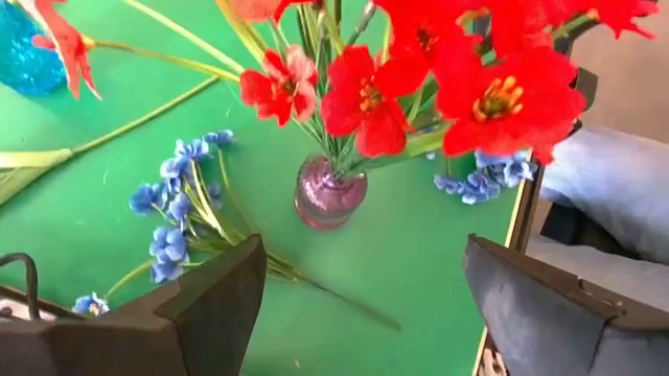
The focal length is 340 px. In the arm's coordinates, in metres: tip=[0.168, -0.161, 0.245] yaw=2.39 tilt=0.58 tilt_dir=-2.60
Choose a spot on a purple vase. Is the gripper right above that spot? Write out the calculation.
Purple vase: at (329, 193)
Where the gripper would land: (304, 259)
Offset right in the picture: about 0.011 m
Offset up in the picture: about 0.050 m
Picture right, in the arm's axes = (cos(yaw), sin(yaw)) = (cos(2.39), sin(2.39)) = (-0.731, 0.683)
Picture up, in the arm's axes = (-sin(yaw), cos(yaw)) = (-0.683, -0.731)
Move = offset right * picture right + offset up * picture up = 0.011 * (-0.731, 0.683) + 0.050 * (-0.683, -0.731) = (-0.042, -0.029) m
Goal = tip + move = (0.168, -0.161) + (-0.042, -0.029) = (0.126, -0.190) m
Distance to move = sqrt((-0.042)^2 + (-0.029)^2) = 0.051 m
Lined up (within 0.02 m)? 0.051 >= 0.02, so no
